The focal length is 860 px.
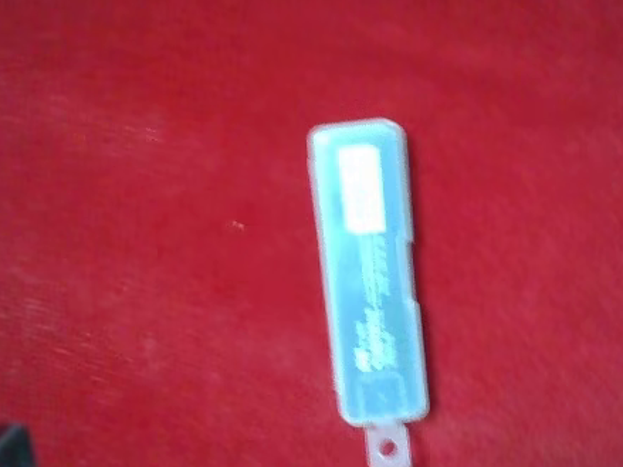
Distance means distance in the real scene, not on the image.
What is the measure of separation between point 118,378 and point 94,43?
0.456 feet

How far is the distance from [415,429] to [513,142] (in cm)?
13.0

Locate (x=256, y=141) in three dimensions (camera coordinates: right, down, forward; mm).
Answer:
(-23, -38, 360)

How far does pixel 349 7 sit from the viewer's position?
0.354m

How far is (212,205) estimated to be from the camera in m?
0.362

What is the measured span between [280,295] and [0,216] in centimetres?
12.0

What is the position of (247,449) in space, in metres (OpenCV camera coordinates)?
(-0.028, 0.094, 0.374)

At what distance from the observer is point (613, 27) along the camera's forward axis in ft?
1.160

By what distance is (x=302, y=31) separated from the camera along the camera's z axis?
0.355 meters

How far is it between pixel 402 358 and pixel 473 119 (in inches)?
4.06

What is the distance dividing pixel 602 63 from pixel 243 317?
18.2cm

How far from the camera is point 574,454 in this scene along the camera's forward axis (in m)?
0.374

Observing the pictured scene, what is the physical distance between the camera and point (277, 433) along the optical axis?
0.373 meters

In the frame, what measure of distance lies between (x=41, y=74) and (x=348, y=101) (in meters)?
0.124

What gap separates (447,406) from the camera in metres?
0.372

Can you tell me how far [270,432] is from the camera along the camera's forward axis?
37.3cm

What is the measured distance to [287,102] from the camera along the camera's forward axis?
0.358 metres

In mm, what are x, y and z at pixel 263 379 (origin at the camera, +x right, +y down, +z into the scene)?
(-21, 63, 370)
